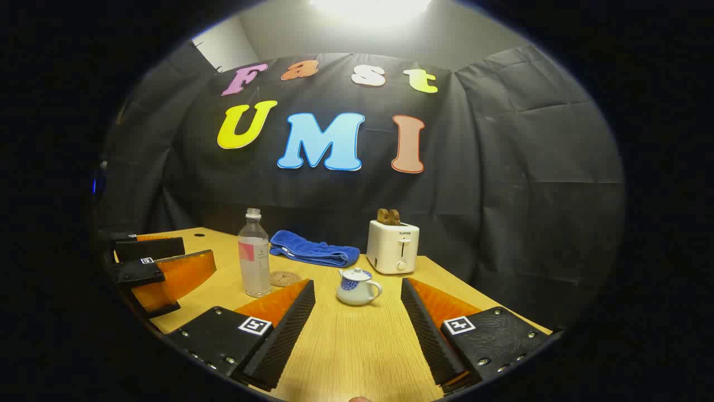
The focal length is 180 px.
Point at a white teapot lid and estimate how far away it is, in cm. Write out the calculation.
Pixel: (355, 274)
Opposite edges: (342, 274), (371, 274)
Size in pixels = 371 - 342 = 29 px
Actual size ~ 6.1 cm
Depth = focal length * actual size / size in pixels = 180 * 6.1 / 29 = 37.9 cm
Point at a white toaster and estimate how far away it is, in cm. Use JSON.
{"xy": [392, 240], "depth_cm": 49.3}
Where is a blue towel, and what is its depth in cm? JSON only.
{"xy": [288, 244], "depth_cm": 62.4}
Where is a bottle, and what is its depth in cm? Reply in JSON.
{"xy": [251, 235], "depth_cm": 28.5}
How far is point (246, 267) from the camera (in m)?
0.279
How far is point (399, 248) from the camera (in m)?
0.493
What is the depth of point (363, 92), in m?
0.714
